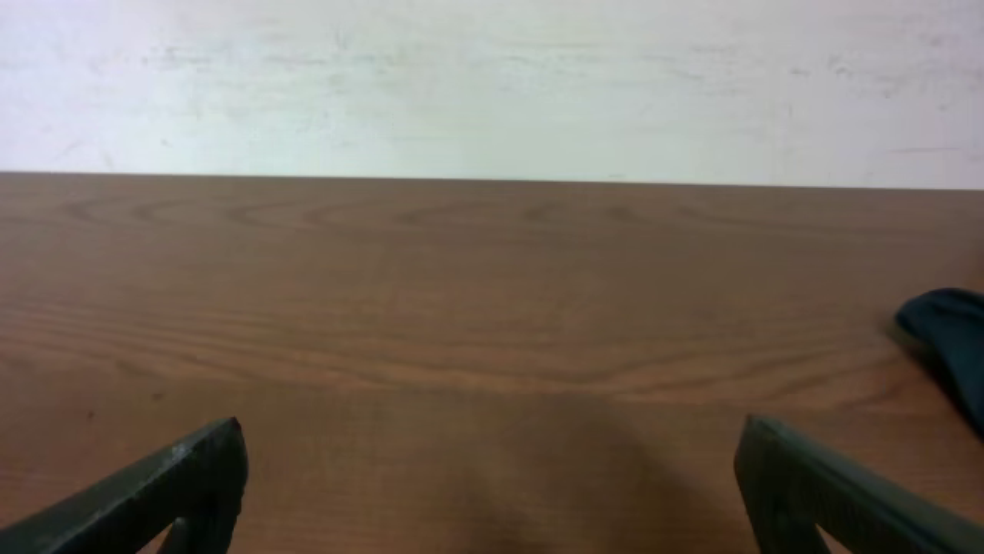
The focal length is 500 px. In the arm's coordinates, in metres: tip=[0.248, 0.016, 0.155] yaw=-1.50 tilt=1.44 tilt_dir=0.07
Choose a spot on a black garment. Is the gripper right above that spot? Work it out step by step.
Black garment: pixel (941, 316)
Going straight down, the gripper lands: below the image
Gap right in the image ≈ 0.296 m
Gap up in the image ≈ 0.204 m
Image right, in the arm's axes = (cos(yaw), sin(yaw)) = (cos(-1.50), sin(-1.50)) = (0.071, -0.997)
Image up, in the arm's axes = (-sin(yaw), cos(yaw)) = (0.997, 0.071)
Move = gap right × image right + gap up × image up = 0.296 × (0.071, -0.997) + 0.204 × (0.997, 0.071) = (0.224, -0.281) m
New position = tip + move = (0.248, 0.016) + (0.224, -0.281) = (0.472, -0.265) m
Length of the move = √(0.224² + (-0.281)²) = 0.359 m
Lined up (within 0.02 m)? 0.359 ≥ 0.02, so no
